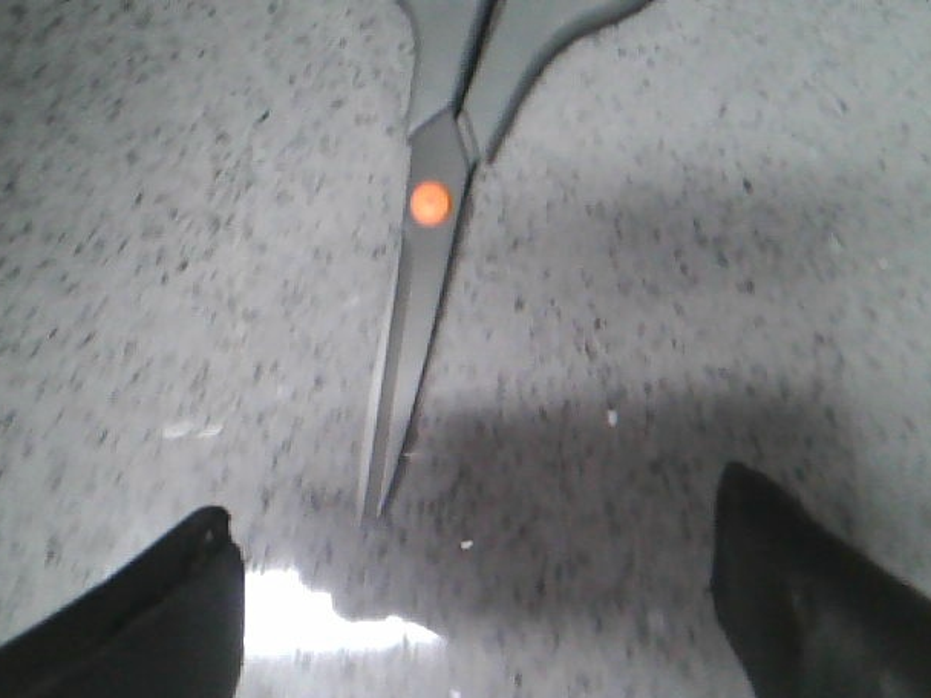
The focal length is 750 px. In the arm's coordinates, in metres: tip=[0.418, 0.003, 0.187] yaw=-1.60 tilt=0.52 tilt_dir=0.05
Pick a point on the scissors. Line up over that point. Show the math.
Scissors: at (481, 49)
Going straight down, the gripper lands at: (499, 522)
Gap right in the image ≈ -0.001 m
Gap up in the image ≈ 0.125 m
Image right, in the arm's axes = (cos(yaw), sin(yaw)) = (cos(-1.60), sin(-1.60)) = (-0.029, -1.000)
Image up, in the arm's axes = (-sin(yaw), cos(yaw)) = (1.000, -0.029)
Move = gap right · image right + gap up · image up = -0.001 · (-0.029, -1.000) + 0.125 · (1.000, -0.029) = (0.125, -0.003) m
Goal = tip + move = (0.418, 0.003) + (0.125, -0.003) = (0.543, 0.000) m
Length of the move = √(0.125² + (-0.003)²) = 0.125 m
Lined up to begin with (within 0.02 m)? 0.125 ≥ 0.02, so no
